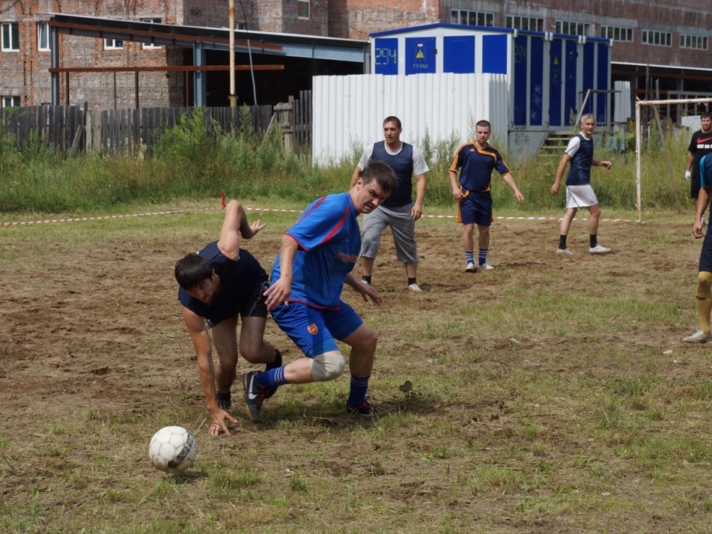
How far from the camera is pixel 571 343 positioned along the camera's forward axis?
8063 millimetres

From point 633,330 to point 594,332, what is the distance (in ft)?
1.21

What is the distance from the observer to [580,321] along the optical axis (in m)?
8.92

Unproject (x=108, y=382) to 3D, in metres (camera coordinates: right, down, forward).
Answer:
(-1.83, 0.85, 7.01)

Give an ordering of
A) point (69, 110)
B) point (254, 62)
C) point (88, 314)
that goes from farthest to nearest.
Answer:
1. point (254, 62)
2. point (69, 110)
3. point (88, 314)

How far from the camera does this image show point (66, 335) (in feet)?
28.0

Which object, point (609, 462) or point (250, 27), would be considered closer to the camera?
point (609, 462)

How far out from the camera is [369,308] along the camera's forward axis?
32.2ft

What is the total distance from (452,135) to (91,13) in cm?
2760

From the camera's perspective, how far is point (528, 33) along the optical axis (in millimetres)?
25179

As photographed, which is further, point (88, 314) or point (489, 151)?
point (489, 151)

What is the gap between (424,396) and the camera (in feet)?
21.5

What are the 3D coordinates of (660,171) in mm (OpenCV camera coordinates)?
(6307, -1968, 19388)

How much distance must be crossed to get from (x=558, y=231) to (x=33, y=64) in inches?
1369

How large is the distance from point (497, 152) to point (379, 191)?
7091 mm

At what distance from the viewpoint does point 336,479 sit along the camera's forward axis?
4.96m

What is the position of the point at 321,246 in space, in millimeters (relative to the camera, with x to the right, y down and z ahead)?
(-205, -125, 5622)

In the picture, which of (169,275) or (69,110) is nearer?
(169,275)

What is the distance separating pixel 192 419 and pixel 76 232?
993 cm

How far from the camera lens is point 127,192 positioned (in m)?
19.7

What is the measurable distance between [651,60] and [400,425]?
177ft

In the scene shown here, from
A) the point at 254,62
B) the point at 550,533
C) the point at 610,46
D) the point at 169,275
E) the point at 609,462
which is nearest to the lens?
the point at 550,533

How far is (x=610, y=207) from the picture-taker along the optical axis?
19376 millimetres
